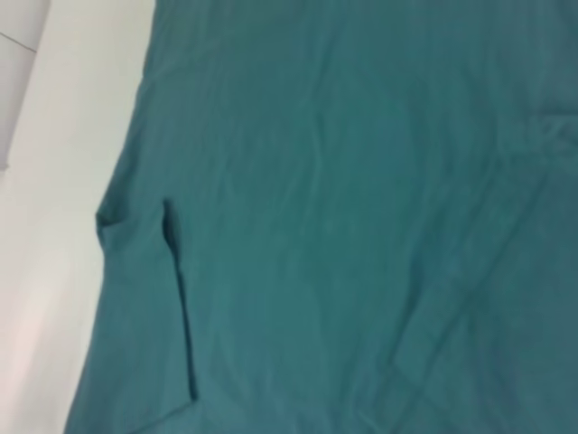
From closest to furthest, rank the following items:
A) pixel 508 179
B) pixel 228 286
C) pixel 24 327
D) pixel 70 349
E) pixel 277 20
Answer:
pixel 508 179
pixel 228 286
pixel 277 20
pixel 70 349
pixel 24 327

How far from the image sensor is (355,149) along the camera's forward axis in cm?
36.7

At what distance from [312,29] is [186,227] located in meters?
0.19

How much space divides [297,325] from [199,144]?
0.711 ft

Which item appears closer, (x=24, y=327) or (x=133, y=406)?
(x=133, y=406)

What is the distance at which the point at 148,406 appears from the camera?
0.43 m

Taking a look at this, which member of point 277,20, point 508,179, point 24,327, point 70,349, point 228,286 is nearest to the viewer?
point 508,179

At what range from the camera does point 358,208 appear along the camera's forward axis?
35.0 centimetres

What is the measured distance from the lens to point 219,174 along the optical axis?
462 mm

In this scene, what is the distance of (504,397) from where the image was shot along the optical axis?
0.840 feet

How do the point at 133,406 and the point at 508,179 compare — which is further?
the point at 133,406

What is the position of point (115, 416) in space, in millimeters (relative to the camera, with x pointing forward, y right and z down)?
(450, -146, 160)

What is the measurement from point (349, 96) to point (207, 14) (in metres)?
0.25

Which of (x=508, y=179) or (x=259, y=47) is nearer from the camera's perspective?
(x=508, y=179)

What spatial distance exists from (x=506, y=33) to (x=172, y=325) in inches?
12.50

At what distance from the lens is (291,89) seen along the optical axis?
43.3 cm

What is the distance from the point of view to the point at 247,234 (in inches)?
16.32

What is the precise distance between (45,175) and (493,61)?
0.60 meters

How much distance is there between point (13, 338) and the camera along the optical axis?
64.7 cm

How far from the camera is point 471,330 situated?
27.6 cm

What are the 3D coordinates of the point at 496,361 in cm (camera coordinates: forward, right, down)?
(26.3, 9.6, 6.8)

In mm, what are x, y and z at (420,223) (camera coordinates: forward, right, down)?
(315, 72, 3)

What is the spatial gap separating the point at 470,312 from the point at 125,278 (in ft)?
1.09
